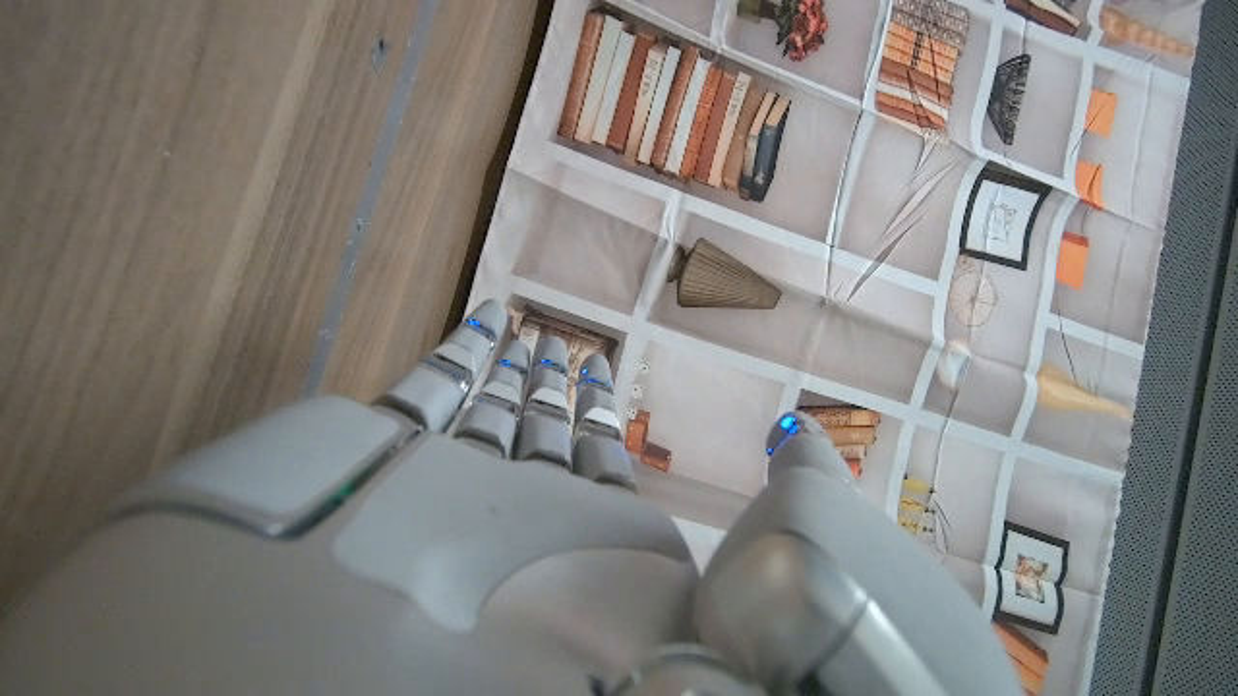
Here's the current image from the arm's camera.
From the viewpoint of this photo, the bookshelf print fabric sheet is 540 mm away.
